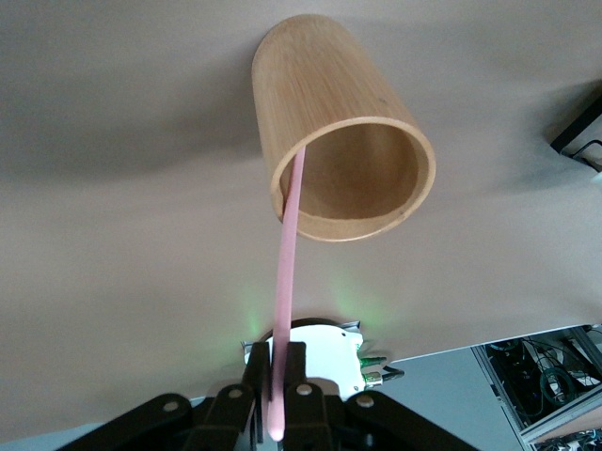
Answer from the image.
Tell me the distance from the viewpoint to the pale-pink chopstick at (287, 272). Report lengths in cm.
16.7 centimetres.
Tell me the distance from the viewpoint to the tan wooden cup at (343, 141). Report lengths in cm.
24.3 centimetres.
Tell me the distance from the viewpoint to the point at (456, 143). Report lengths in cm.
32.9 centimetres.
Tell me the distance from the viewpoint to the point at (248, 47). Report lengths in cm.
23.7 centimetres.
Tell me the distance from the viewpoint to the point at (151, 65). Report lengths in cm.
23.5 centimetres.
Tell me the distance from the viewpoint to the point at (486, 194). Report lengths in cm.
39.1 centimetres.
